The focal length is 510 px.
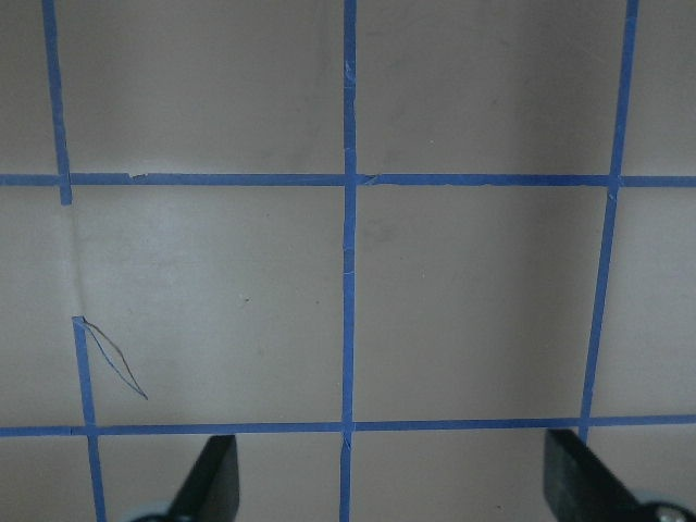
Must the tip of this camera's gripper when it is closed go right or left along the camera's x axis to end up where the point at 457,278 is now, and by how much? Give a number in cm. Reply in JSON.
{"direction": "right", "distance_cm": 8.8}

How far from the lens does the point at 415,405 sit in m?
0.500

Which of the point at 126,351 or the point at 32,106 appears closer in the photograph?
the point at 32,106

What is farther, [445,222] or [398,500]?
[398,500]

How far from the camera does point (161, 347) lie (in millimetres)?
474

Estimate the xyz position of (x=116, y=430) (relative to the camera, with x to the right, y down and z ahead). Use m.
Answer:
(-0.227, 0.164, 0.491)

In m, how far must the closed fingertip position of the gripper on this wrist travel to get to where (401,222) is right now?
0.316

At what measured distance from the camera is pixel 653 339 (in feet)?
1.632

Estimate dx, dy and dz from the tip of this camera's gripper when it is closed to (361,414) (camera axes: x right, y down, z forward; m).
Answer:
(-0.001, 0.094, 0.339)

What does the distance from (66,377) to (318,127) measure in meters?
0.331

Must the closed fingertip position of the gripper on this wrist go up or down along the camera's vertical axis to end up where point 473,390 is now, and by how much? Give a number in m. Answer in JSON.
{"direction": "down", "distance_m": 0.071}

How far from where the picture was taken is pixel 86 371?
47.6cm

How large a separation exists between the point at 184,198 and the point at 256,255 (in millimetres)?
80

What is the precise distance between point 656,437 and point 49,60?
0.673 metres

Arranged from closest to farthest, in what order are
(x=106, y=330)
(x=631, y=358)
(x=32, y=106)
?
1. (x=32, y=106)
2. (x=106, y=330)
3. (x=631, y=358)

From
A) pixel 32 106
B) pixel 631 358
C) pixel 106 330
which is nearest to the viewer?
pixel 32 106

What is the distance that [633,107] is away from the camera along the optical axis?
1.469 ft

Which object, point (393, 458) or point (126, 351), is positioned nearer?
point (126, 351)

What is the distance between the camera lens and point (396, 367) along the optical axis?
0.490m

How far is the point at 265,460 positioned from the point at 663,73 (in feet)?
1.695

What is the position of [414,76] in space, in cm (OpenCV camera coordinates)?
(5.5, -15.8, 43.3)

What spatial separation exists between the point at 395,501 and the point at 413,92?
403 mm

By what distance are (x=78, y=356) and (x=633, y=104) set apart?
0.554 meters

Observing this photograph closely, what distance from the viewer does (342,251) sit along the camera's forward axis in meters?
0.463

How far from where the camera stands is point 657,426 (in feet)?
1.701

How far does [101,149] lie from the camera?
43.3cm

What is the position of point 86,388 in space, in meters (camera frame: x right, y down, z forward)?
(-0.251, 0.121, 0.480)
